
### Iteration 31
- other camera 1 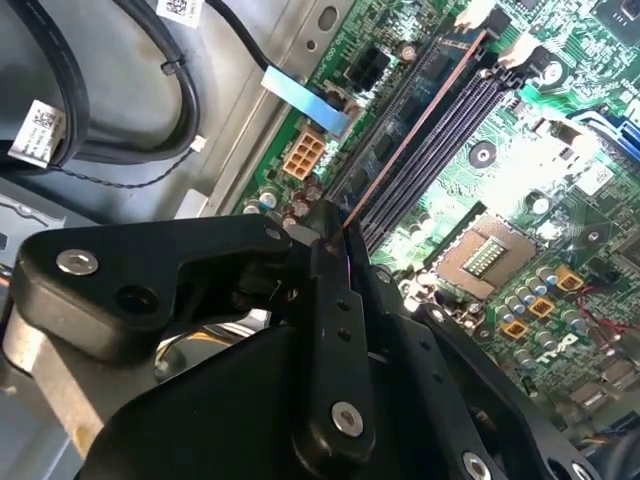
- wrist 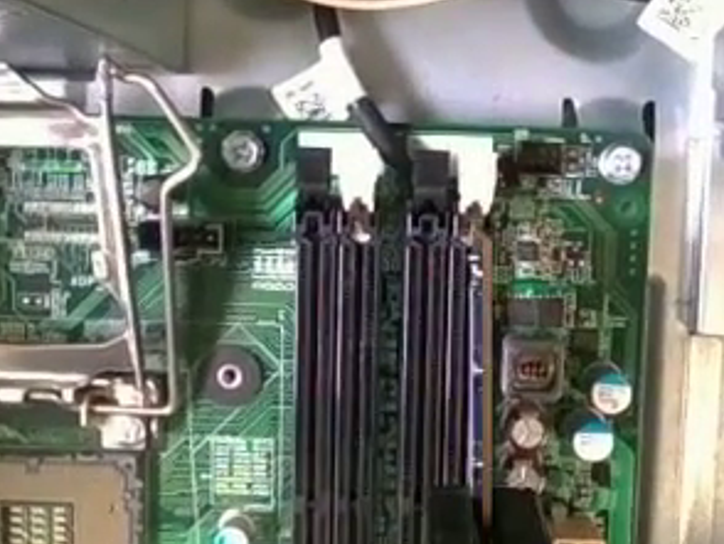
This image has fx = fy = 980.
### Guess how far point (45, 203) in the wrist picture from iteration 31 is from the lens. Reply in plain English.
The image puts point (45, 203) in the wrist picture from iteration 31 at a depth of 0.189 meters.


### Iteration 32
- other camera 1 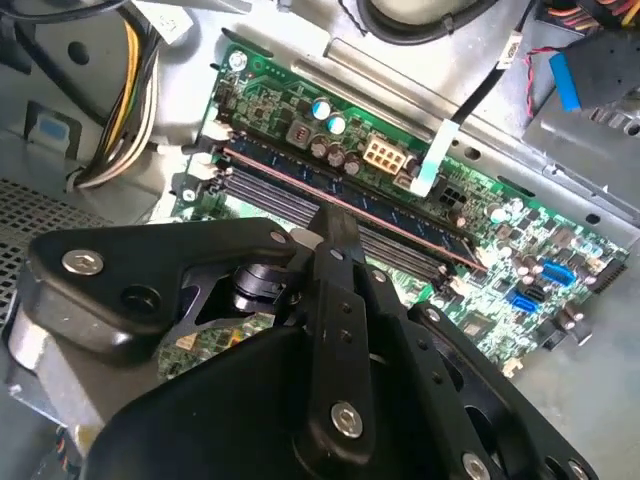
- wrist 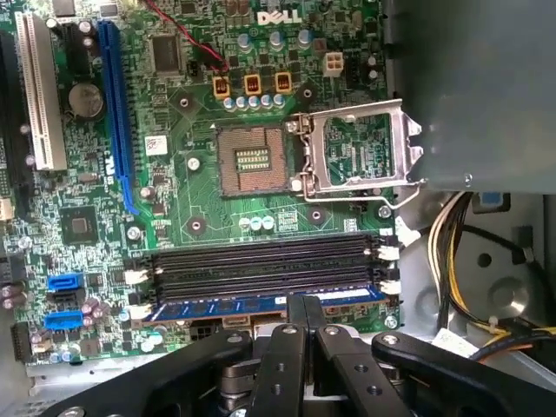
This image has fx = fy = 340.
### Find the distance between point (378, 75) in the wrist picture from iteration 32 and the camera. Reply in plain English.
The estimated depth of point (378, 75) in the wrist picture from iteration 32 from the camera is 0.208 meters.

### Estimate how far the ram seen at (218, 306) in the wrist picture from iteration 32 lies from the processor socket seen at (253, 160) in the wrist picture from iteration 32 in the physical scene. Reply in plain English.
The straight-line distance between the processor socket seen at (253, 160) in the wrist picture from iteration 32 and the ram seen at (218, 306) in the wrist picture from iteration 32 is 0.090 meters.

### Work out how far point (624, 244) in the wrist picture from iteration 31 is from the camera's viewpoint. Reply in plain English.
Point (624, 244) in the wrist picture from iteration 31 sits 0.186 meters from the camera.

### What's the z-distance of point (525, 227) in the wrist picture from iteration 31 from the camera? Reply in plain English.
The distance between the lens and point (525, 227) in the wrist picture from iteration 31 is 0.186 meters.

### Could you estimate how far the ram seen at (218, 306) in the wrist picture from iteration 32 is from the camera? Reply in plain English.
In camera coordinates, the ram seen at (218, 306) in the wrist picture from iteration 32 has a depth of 0.200 meters.

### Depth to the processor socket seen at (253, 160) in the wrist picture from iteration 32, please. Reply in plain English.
From the lens, the processor socket seen at (253, 160) in the wrist picture from iteration 32 is about 0.211 meters away.

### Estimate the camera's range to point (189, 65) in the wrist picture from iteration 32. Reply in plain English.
Along the camera's viewing axis, point (189, 65) in the wrist picture from iteration 32 is 0.199 meters out.

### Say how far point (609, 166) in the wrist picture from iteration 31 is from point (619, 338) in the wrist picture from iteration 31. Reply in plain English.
Measured in 3D, the distance from point (609, 166) in the wrist picture from iteration 31 to point (619, 338) in the wrist picture from iteration 31 is 0.034 meters.

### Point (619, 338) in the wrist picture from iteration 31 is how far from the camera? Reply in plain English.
The depth of point (619, 338) in the wrist picture from iteration 31 is 0.187 meters.

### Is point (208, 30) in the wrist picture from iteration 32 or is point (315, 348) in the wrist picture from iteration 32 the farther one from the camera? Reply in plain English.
Of the two, point (208, 30) in the wrist picture from iteration 32 and point (315, 348) in the wrist picture from iteration 32, the farther is point (208, 30) in the wrist picture from iteration 32.

